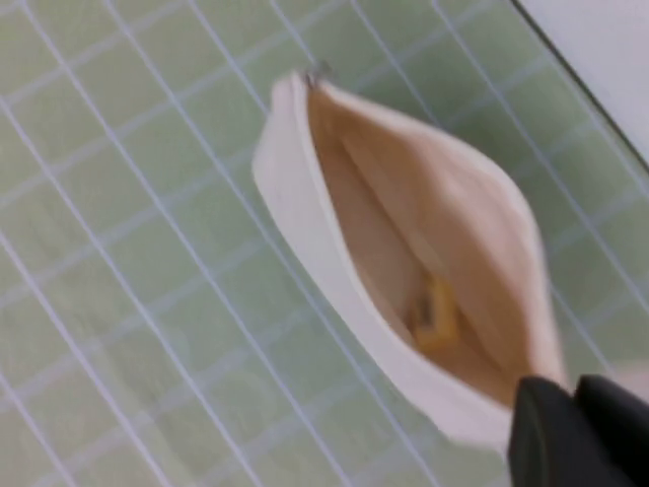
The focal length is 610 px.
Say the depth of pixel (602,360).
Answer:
From the lens, pixel (602,360) is about 33.9 centimetres away.
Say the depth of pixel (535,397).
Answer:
From the lens, pixel (535,397) is about 10.4 centimetres away.
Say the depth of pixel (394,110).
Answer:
From the lens, pixel (394,110) is about 34.3 centimetres away.
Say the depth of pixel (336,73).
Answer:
From the lens, pixel (336,73) is about 33.9 centimetres away.
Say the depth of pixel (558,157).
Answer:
From the lens, pixel (558,157) is about 34.8 centimetres away.
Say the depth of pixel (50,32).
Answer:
From the lens, pixel (50,32) is about 33.3 centimetres away.
